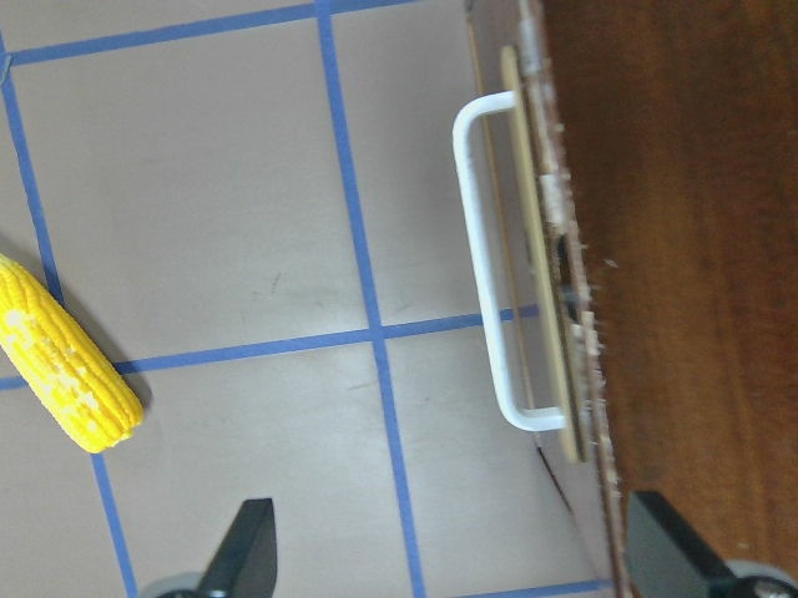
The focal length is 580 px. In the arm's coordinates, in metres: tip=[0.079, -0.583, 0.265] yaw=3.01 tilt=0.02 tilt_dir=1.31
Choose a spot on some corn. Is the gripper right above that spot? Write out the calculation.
Corn: at (62, 364)
Spot straight below the gripper: (422, 323)
Gap right in the image ≈ -0.263 m
Gap up in the image ≈ -0.019 m
Image right, in the arm's axes = (cos(yaw), sin(yaw)) = (cos(3.01), sin(3.01)) = (-0.991, 0.131)
Image up, in the arm's axes = (-sin(yaw), cos(yaw)) = (-0.131, -0.991)
Move = gap right × image right + gap up × image up = -0.263 × (-0.991, 0.131) + (-0.019) × (-0.131, -0.991) = (0.263, -0.016) m
New position = tip + move = (0.079, -0.583) + (0.263, -0.016) = (0.342, -0.599) m
Length of the move = √(0.263² + (-0.016)²) = 0.263 m
Lined up (within 0.02 m)? 0.263 ≥ 0.02, so no
